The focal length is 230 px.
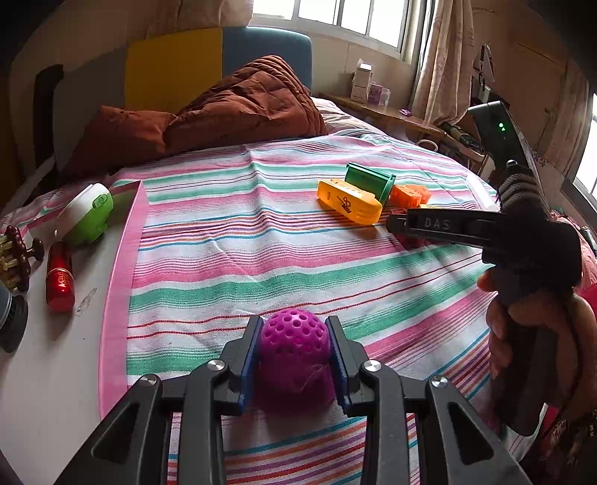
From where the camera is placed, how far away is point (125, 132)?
0.226 metres

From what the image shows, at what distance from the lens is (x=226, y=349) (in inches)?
3.45

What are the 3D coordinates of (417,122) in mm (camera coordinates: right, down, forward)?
(594, -664, 835)

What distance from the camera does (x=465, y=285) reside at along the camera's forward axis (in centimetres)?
17.6

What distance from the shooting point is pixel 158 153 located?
0.266 m

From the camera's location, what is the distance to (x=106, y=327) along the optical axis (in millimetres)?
80

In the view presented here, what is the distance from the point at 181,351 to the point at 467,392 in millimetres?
184

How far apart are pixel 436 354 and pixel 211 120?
39.0cm

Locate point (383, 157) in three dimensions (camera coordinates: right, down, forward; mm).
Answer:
(167, -193, 375)

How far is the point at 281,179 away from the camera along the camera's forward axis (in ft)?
0.854

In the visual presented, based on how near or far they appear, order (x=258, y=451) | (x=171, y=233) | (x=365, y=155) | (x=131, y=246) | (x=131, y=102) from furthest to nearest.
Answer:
(x=131, y=102)
(x=365, y=155)
(x=171, y=233)
(x=131, y=246)
(x=258, y=451)

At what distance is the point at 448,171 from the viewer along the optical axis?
0.425 meters

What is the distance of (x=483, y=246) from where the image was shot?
3.55 inches

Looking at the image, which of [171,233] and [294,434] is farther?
[171,233]

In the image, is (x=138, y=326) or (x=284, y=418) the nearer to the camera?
(x=284, y=418)

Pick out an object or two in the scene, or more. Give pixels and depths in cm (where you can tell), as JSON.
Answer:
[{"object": "red bottle", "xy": [60, 276]}, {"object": "green-and-white container", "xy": [88, 215]}, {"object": "purple perforated dome", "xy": [294, 358], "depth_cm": 9.0}, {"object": "striped blanket", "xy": [231, 239], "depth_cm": 18.0}, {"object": "yellow case", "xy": [349, 202], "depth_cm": 21.5}, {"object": "brown quilt", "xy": [224, 108], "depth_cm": 29.4}]

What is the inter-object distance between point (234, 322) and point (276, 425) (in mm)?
64

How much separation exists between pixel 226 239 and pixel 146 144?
231 millimetres
